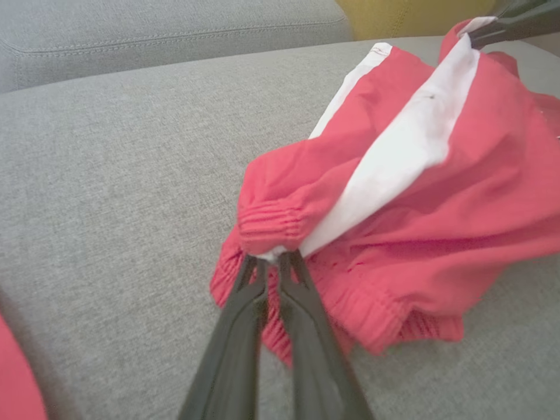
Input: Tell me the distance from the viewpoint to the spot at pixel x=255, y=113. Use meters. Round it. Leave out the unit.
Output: 0.21
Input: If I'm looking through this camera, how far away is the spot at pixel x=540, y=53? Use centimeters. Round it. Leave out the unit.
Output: 45
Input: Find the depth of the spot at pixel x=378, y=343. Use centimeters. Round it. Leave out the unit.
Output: 9
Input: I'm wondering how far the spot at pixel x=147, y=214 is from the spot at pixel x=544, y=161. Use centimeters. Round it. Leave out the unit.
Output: 19
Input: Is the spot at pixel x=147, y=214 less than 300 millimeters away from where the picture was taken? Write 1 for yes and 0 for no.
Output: 1
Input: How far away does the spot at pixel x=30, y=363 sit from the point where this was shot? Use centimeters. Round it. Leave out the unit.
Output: 10
